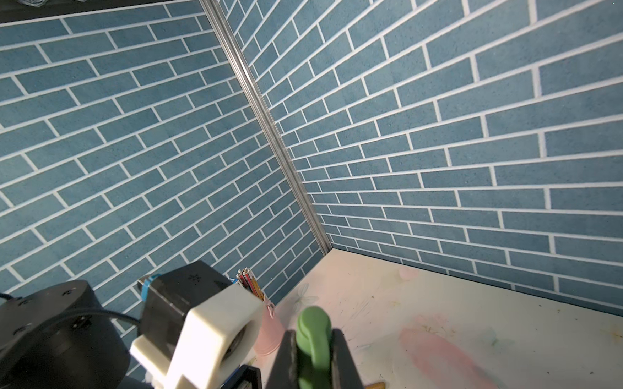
Operator: Distance between point [417, 292] and point [583, 278] please
Give it in metres. Roughly is fine.
Robot: Somewhere around 0.26 meters.
Operator: depth of point [332, 247]
Give it in metres. Roughly is fine.
Robot: Depth: 0.88 meters.
Operator: Which is closer: point [481, 365], point [417, 292]?
Robot: Point [481, 365] is nearer the lens.
